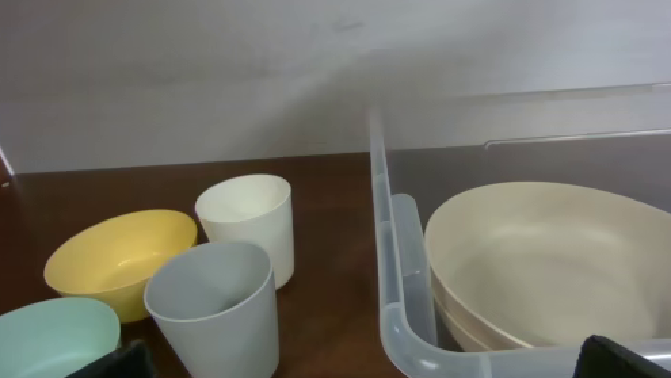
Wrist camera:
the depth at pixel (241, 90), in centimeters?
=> It's about 61.5cm away.
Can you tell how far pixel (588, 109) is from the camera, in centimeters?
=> Maybe 35.2cm.
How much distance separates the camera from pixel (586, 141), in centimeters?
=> Roughly 36.6cm.
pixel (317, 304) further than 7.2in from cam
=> Yes
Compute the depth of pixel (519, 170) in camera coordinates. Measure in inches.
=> Roughly 15.1in from the viewpoint.
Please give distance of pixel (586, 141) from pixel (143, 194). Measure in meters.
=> About 0.526m.
